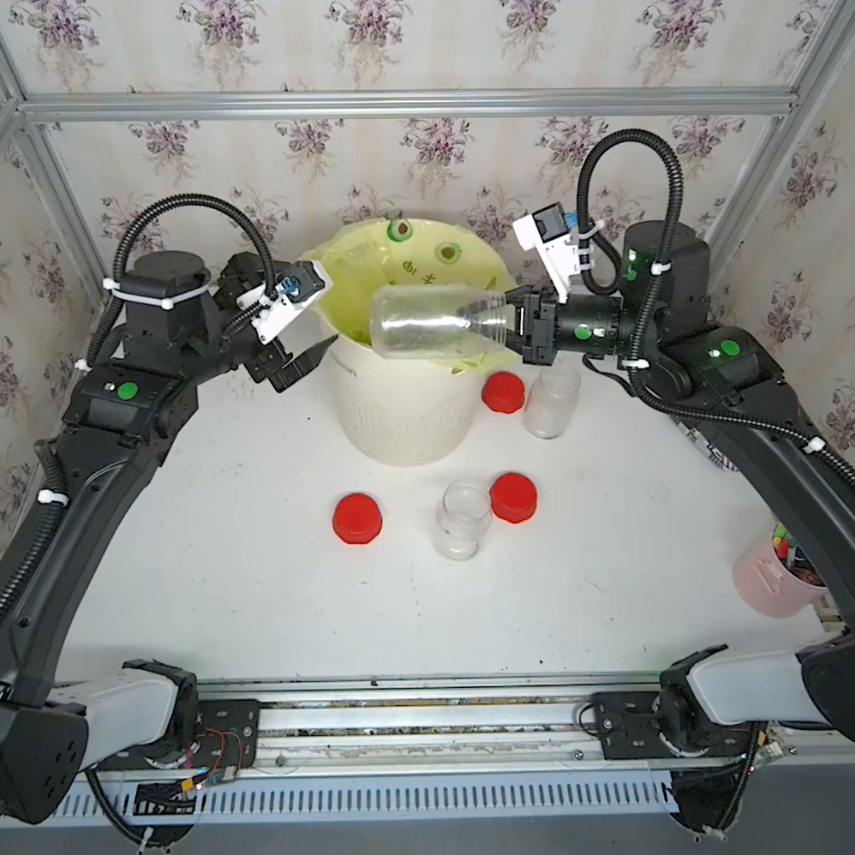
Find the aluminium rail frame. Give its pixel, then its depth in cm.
(457, 744), 74.2 cm
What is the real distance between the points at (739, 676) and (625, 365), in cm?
31.7
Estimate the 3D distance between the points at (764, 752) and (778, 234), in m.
0.776
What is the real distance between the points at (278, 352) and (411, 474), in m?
0.434
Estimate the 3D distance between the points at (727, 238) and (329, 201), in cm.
74.8
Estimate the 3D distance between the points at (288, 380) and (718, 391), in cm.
39.8
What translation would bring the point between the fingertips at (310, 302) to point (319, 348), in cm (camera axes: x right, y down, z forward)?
1.6, 5.1, -5.6
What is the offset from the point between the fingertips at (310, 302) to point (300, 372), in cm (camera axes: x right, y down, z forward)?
-0.2, 7.5, -6.5
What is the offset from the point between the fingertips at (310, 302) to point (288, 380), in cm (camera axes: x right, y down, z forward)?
-1.7, 8.5, -5.1
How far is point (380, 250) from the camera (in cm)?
91.8
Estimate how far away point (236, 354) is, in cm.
59.4
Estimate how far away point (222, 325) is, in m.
0.589
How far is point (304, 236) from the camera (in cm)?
114.3
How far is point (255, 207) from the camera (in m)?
1.141
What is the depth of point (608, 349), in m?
0.592
